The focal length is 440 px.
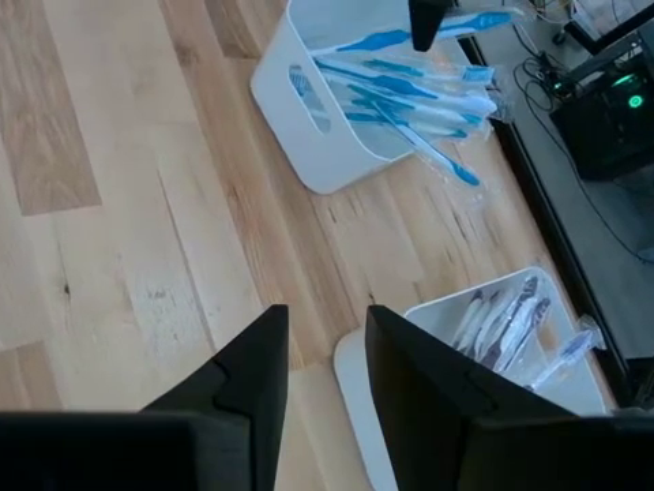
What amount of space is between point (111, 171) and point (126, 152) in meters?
0.019

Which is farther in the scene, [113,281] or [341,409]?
[341,409]

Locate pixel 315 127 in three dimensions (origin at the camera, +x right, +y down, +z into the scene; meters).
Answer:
(-0.010, -0.089, 0.334)

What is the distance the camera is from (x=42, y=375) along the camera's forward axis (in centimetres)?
22.7

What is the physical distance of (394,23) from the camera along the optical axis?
432mm

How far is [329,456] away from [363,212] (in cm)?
20.5

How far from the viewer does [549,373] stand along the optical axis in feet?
1.190

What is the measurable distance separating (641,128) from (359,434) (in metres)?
2.995

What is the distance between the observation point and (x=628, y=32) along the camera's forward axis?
9.948 feet

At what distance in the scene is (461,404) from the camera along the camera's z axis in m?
0.063

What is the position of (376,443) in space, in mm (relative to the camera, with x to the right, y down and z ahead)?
(34, 139, 313)

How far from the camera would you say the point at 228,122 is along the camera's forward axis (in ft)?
1.160

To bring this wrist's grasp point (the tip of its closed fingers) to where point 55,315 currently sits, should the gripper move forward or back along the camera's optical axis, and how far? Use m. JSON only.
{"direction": "forward", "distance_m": 0.130}

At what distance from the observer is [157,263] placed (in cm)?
28.4

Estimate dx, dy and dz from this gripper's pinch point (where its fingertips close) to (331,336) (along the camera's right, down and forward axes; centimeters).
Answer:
(0.3, 5.1, 23.6)

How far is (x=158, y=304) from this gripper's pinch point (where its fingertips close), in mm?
200

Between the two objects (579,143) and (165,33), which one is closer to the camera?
(165,33)

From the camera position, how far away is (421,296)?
0.417 metres

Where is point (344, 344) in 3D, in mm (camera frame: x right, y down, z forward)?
(12, 76, 343)

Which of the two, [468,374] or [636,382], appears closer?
[468,374]

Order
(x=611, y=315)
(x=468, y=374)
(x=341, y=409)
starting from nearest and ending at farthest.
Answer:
1. (x=468, y=374)
2. (x=341, y=409)
3. (x=611, y=315)

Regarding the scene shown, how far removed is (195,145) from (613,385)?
54.3cm

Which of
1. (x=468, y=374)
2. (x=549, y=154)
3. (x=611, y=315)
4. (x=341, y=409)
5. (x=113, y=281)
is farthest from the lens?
(x=549, y=154)

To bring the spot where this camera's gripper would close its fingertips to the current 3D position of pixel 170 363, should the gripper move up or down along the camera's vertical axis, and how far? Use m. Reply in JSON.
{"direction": "down", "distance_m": 0.055}

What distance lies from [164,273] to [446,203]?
1.025 ft

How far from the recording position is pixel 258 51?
398 millimetres

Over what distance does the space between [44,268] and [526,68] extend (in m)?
3.264
